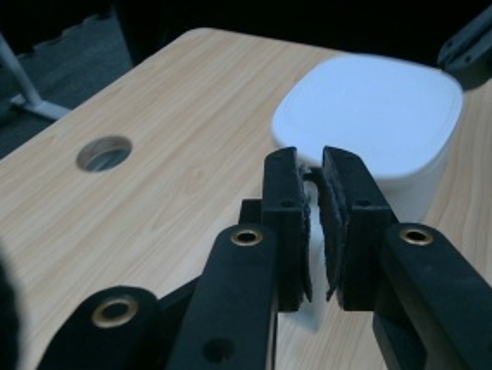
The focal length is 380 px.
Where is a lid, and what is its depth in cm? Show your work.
Position in the image: (373, 104)
Endpoints: (289, 95), (450, 135)
Apparent span = sqrt((450 - 289)**2 + (135 - 95)**2) = 166 px
Physical span ~ 7.0 cm
Distance from the camera = focal length * physical span / apparent span = 380 * 7.0 / 166 = 16.0 cm
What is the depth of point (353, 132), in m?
0.150
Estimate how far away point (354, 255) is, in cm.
8.0
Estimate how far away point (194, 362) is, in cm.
4.8
